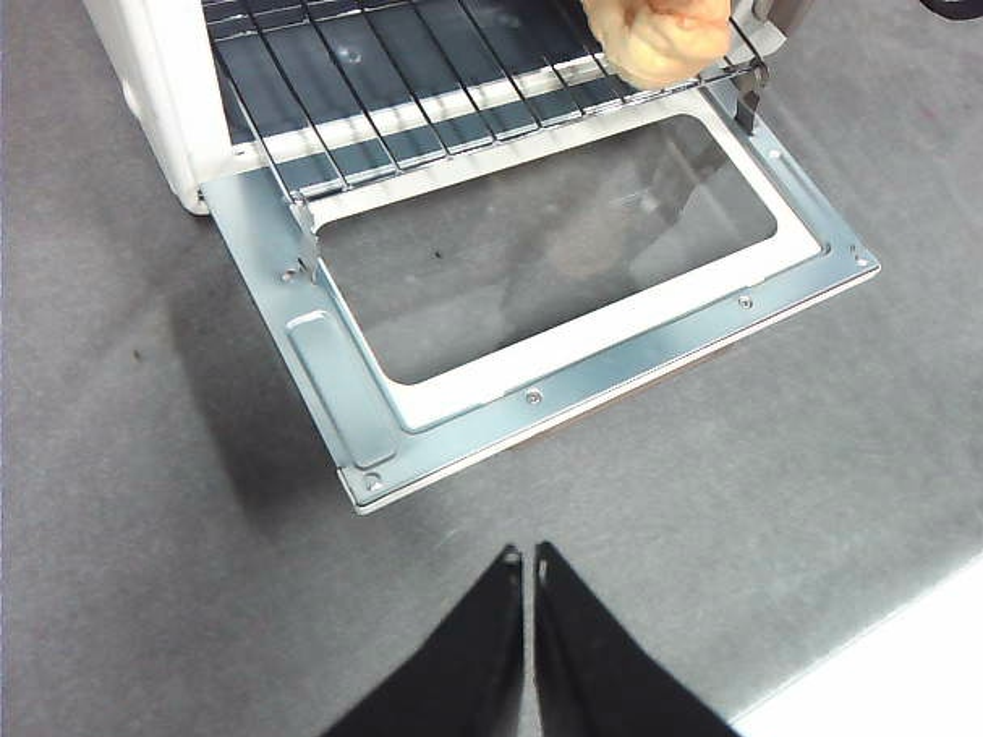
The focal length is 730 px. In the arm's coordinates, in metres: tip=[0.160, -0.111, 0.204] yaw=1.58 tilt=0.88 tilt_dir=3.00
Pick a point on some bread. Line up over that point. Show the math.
Bread: pixel (656, 33)
Going straight down, the gripper lands at: (447, 684)
Gap right in the image ≈ 0.064 m
Gap up in the image ≈ 0.240 m
Image right, in the arm's axes = (cos(yaw), sin(yaw)) = (cos(1.58), sin(1.58)) = (-0.009, 1.000)
Image up, in the arm's axes = (-sin(yaw), cos(yaw)) = (-1.000, -0.009)
Move = gap right · image right + gap up · image up = 0.064 · (-0.009, 1.000) + 0.240 · (-1.000, -0.009) = (-0.241, 0.062) m
New position = tip + move = (0.160, -0.111) + (-0.241, 0.062) = (-0.081, -0.049) m
Length of the move = √((-0.241)² + 0.062²) = 0.249 m
Lined up before moving (within 0.02 m)? 0.249 ≥ 0.02, so no
